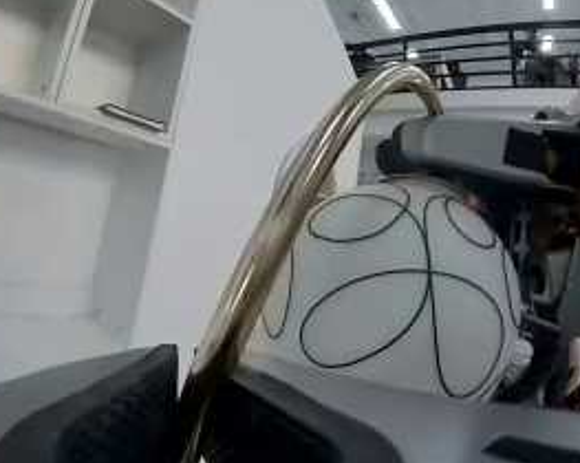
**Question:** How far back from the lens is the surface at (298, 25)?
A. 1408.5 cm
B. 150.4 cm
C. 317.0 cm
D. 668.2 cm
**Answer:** B

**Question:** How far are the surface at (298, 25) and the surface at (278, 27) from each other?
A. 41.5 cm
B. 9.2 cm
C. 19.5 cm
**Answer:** C

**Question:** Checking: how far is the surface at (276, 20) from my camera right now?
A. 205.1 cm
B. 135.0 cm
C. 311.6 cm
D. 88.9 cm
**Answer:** B

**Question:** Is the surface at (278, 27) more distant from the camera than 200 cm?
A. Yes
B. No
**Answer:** B

